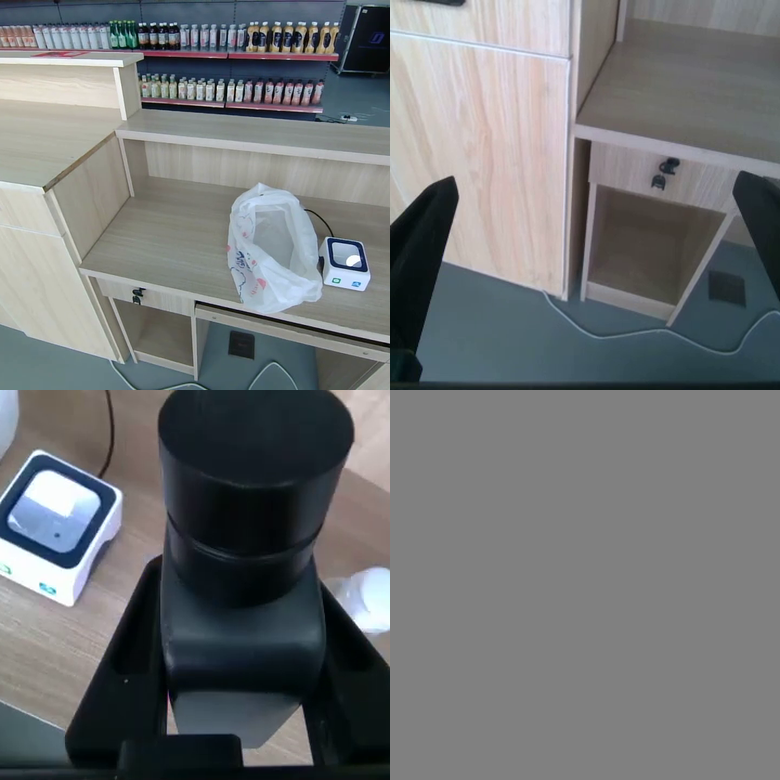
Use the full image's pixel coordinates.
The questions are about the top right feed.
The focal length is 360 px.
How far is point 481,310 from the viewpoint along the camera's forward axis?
1.09 m

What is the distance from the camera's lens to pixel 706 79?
0.73 metres

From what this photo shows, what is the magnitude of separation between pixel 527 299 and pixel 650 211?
49.9 centimetres

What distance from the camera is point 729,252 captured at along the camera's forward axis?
49.71 inches

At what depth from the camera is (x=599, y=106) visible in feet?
2.13

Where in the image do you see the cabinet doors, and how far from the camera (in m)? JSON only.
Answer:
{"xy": [486, 163], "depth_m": 0.726}

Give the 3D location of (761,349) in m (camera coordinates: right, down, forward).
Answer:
(0.519, 0.457, 1.075)

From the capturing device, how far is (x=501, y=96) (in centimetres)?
60.2

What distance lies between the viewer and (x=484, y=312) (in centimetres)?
108.2

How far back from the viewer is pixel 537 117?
61.5 centimetres

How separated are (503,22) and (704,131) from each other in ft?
1.21

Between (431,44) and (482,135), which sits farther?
(482,135)

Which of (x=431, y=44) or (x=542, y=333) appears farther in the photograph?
(x=542, y=333)

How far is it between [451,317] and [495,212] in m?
0.45

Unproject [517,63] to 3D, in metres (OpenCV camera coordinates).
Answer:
(-0.105, -0.204, 0.551)

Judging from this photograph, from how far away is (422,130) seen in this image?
706 mm

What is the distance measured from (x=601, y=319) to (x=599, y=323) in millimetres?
13

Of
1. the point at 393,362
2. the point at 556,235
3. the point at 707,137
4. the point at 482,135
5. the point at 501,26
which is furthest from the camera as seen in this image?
the point at 556,235
